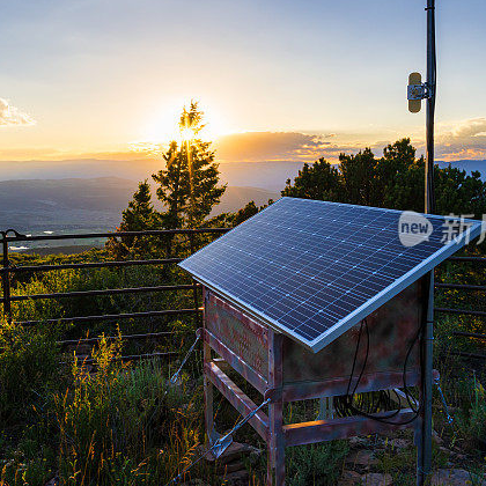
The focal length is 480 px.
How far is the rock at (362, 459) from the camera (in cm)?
398.6
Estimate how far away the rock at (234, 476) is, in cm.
375.2
